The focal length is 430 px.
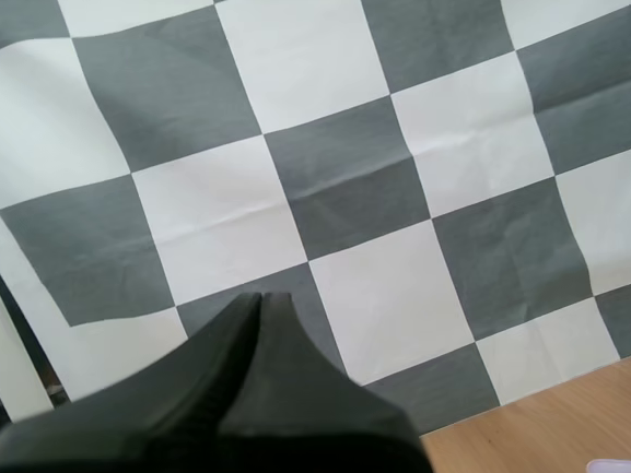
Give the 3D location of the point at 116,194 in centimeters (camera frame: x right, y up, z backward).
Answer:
(-21.8, 4.6, -46.6)

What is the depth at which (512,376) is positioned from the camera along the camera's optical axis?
49.3cm

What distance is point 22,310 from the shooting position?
1.555 feet

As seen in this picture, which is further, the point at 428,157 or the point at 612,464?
the point at 428,157

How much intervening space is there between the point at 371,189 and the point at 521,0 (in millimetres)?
273

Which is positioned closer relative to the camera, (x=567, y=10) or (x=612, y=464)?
(x=612, y=464)

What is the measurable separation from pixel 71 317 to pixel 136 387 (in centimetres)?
47.6

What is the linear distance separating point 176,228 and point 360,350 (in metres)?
0.249

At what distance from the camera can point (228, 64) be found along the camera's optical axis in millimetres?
466

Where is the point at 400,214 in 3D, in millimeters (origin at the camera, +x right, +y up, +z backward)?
(99, 26, -494)

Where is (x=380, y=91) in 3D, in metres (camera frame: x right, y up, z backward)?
(0.073, 0.165, -0.478)

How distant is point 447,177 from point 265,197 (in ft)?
0.699

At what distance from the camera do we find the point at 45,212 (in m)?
0.463

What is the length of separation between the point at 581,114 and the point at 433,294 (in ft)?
0.887

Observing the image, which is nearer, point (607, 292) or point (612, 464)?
point (612, 464)

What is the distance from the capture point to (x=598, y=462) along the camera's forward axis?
0.296m

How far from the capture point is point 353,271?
1.621 feet

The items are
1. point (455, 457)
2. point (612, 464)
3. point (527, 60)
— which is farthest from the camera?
point (527, 60)

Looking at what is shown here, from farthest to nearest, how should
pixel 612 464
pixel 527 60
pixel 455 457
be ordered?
1. pixel 527 60
2. pixel 455 457
3. pixel 612 464

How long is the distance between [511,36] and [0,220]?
60.4 cm

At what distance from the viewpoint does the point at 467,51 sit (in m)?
0.477

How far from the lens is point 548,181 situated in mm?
494

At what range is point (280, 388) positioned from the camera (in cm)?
7.3
